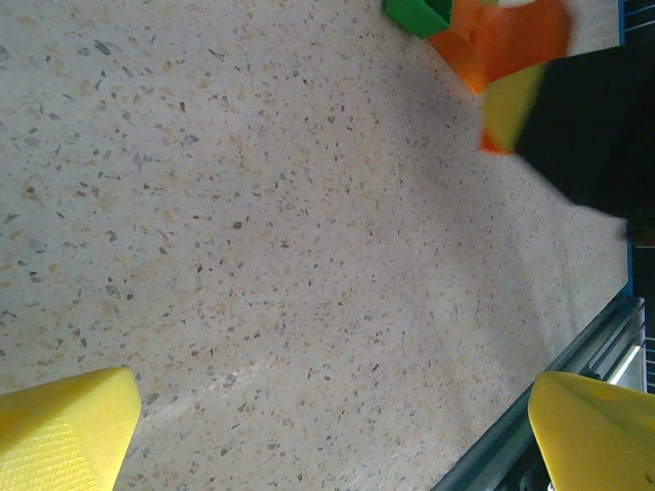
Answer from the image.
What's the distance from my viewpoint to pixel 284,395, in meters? It's about 0.177 m away.
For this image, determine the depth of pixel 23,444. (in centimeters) Somewhere near 6.1 cm.
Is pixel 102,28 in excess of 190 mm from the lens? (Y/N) N
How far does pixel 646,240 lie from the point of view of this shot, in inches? Depth: 5.5 in.
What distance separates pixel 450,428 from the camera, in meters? 0.263 m from the camera.
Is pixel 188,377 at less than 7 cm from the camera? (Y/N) N
